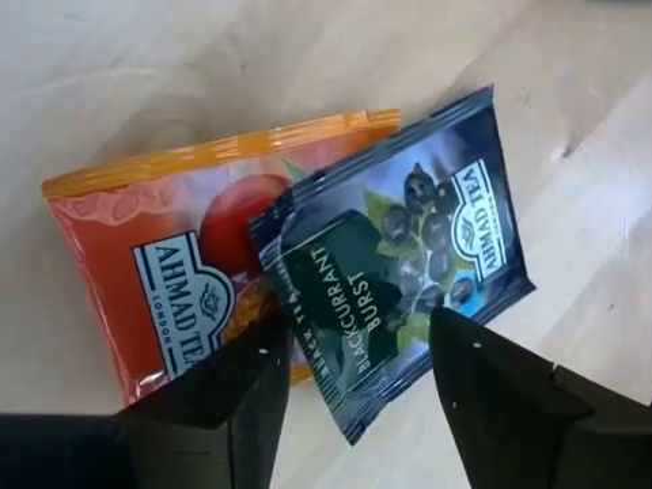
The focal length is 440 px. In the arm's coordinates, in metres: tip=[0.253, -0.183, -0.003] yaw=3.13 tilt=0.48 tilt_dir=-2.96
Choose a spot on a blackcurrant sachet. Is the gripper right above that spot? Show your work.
Blackcurrant sachet: pixel (391, 265)
Spot straight below the gripper: (347, 325)
Gap right in the picture ≈ 0.008 m
Gap up in the picture ≈ 0.016 m
Picture right, in the arm's axes = (cos(yaw), sin(yaw)) = (cos(3.13), sin(3.13)) = (-1.000, 0.012)
Picture up, in the arm's axes = (-sin(yaw), cos(yaw)) = (-0.012, -1.000)
Move = gap right × picture right + gap up × picture up = 0.008 × (-1.000, 0.012) + 0.016 × (-0.012, -1.000) = (-0.008, -0.016) m
Goal = tip + move = (0.253, -0.183) + (-0.008, -0.016) = (0.245, -0.199) m
Length of the move = √((-0.008)² + (-0.016)²) = 0.018 m
Lined up (within 0.02 m)? 0.018 < 0.02, so yes
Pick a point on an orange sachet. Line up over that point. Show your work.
Orange sachet: pixel (162, 258)
Spot straight below the gripper: (347, 325)
Gap right in the picture ≈ -0.042 m
Gap up in the picture ≈ 0.024 m
Picture right, in the arm's axes = (cos(yaw), sin(yaw)) = (cos(3.13), sin(3.13)) = (-1.000, 0.012)
Picture up, in the arm's axes = (-sin(yaw), cos(yaw)) = (-0.012, -1.000)
Move = gap right × picture right + gap up × picture up = -0.042 × (-1.000, 0.012) + 0.024 × (-0.012, -1.000) = (0.042, -0.025) m
Goal = tip + move = (0.253, -0.183) + (0.042, -0.025) = (0.295, -0.208) m
Length of the move = √(0.042² + (-0.025)²) = 0.049 m
Already lined up (within 0.02 m)? 0.049 ≥ 0.02, so no
